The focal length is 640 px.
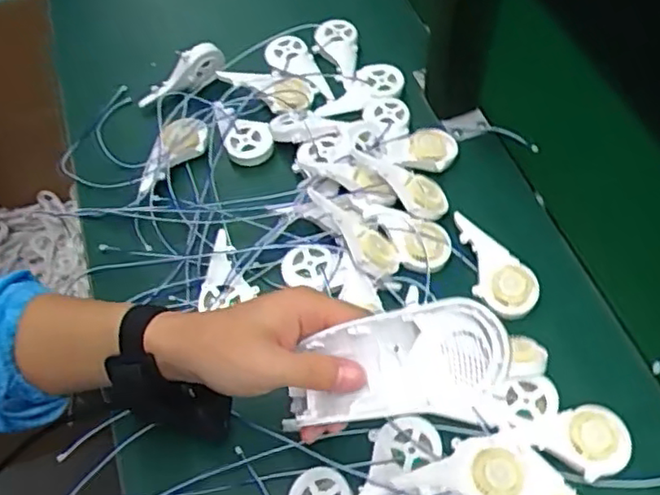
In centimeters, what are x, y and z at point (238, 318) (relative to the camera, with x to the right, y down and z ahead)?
(-5.3, 4.1, 37.4)

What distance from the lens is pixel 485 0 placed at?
58.4 cm

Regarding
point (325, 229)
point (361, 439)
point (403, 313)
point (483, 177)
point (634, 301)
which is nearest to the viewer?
point (403, 313)

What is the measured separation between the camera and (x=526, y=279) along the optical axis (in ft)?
1.684

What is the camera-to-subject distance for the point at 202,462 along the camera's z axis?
18.06 inches

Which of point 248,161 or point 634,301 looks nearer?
point 248,161

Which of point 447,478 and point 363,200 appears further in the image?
point 363,200

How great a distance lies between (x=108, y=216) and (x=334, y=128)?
217 millimetres

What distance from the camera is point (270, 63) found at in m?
0.669

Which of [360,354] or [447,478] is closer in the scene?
[360,354]

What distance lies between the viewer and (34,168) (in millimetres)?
1179

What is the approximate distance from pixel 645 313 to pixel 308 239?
549 mm

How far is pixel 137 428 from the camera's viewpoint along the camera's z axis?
46.7 cm

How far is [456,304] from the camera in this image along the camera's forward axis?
12.61 inches

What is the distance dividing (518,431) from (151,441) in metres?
0.259

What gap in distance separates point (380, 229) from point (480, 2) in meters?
0.234

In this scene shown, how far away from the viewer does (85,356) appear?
0.421 m

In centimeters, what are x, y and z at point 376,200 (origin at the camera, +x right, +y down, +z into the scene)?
(4.0, -4.0, 55.0)

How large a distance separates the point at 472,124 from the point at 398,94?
0.254 ft

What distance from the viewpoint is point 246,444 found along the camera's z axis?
0.460 metres

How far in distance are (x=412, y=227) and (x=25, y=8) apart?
645 millimetres

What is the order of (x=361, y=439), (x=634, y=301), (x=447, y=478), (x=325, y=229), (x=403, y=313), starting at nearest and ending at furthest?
(x=403, y=313)
(x=447, y=478)
(x=361, y=439)
(x=325, y=229)
(x=634, y=301)

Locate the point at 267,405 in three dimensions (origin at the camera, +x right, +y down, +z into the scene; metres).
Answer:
(-0.045, 0.113, 0.464)
